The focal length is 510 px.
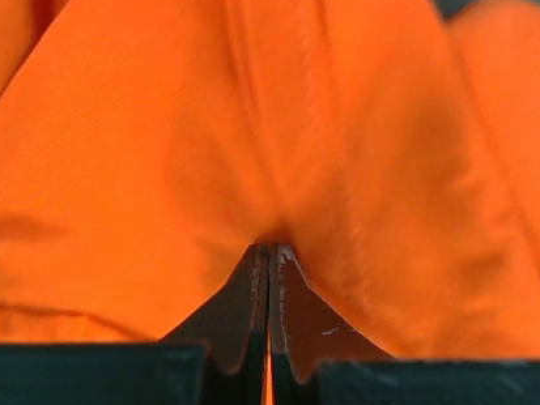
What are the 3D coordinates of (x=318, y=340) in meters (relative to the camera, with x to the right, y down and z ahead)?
(0.008, 0.021, 0.080)

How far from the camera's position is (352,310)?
0.466ft

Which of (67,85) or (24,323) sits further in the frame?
(24,323)

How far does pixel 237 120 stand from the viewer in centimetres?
13.1

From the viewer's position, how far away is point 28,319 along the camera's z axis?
15.3 cm

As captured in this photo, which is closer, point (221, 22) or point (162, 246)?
point (221, 22)

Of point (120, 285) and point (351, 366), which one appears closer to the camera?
point (351, 366)

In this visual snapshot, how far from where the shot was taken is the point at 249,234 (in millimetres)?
144

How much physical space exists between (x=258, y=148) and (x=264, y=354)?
0.221 ft

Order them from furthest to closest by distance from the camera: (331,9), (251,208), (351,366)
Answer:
(251,208)
(331,9)
(351,366)

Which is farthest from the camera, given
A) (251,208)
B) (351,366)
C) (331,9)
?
(251,208)

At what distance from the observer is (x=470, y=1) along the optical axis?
0.427 feet

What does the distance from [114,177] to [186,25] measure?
45mm

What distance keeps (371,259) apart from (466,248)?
0.079 ft

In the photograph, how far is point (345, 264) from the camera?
13.9 centimetres

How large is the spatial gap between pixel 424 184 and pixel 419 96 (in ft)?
0.07

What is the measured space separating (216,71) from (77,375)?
10.3 centimetres

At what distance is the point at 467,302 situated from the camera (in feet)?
0.44

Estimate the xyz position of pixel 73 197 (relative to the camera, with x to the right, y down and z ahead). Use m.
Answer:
(-0.054, -0.001, 0.140)

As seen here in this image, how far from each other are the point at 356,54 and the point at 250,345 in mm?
75

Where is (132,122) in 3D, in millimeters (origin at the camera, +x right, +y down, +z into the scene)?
(-35, -21, 131)

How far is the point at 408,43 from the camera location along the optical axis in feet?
0.39

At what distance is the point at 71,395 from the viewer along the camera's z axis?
0.03 meters
